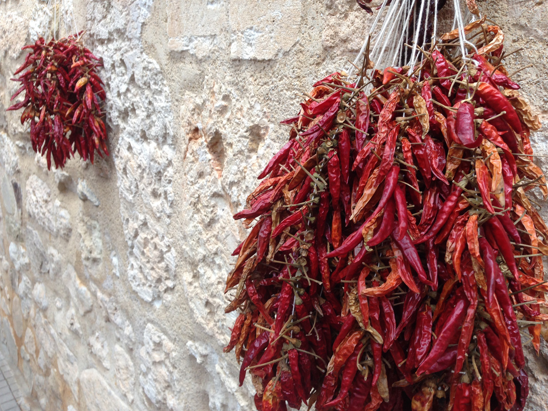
the large bunch of chili peppers @ [62, 99] width: 31.1 centimetres.
closer to camera (the large bunch of chili peppers @ [62, 99] vs the dried red chili pepper @ [445, 334]): The dried red chili pepper.
object length the dried red chili pepper @ [445, 334]: 9.8 centimetres.
the dried red chili pepper @ [445, 334] physical width: 1.5 centimetres.
